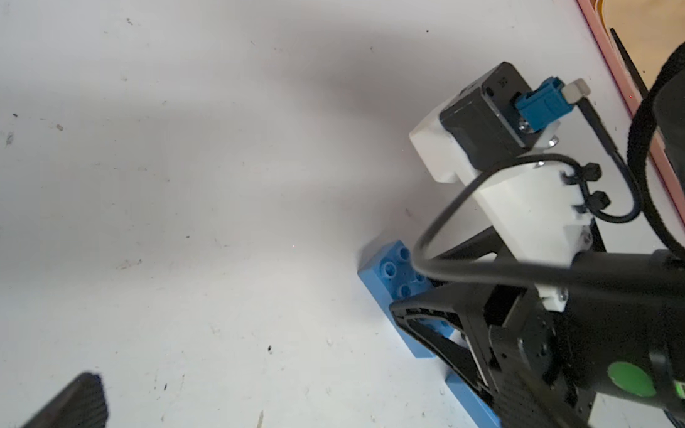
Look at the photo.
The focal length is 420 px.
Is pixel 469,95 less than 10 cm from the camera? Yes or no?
No

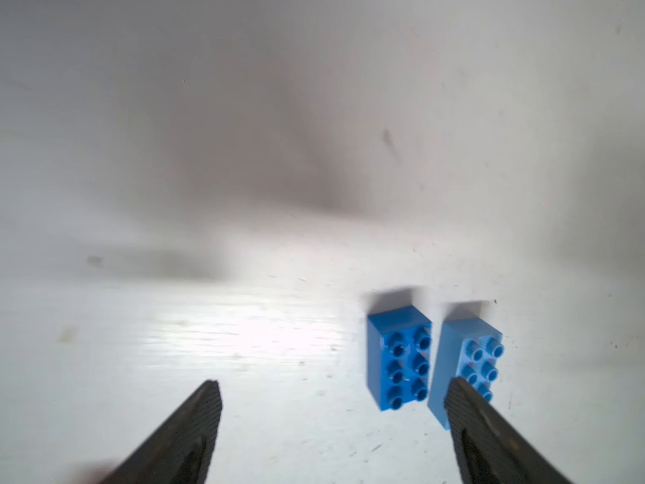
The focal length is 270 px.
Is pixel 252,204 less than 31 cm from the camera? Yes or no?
Yes

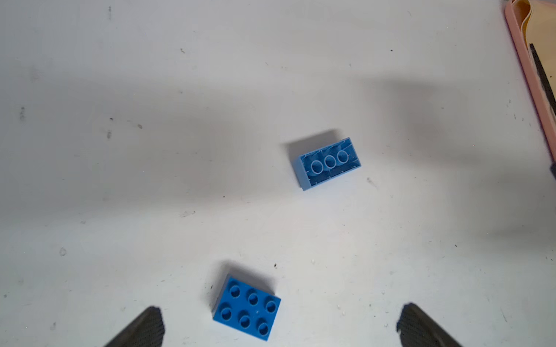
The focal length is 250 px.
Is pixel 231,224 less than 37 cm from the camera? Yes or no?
Yes

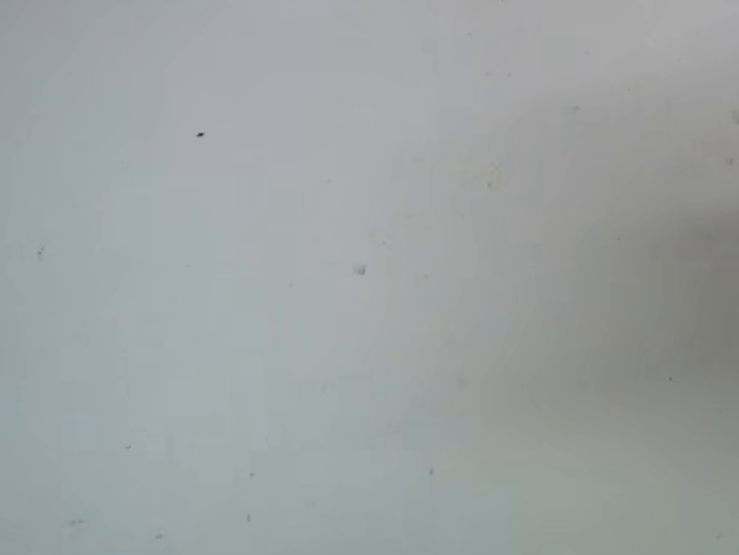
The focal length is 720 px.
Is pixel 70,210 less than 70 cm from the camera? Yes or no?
Yes

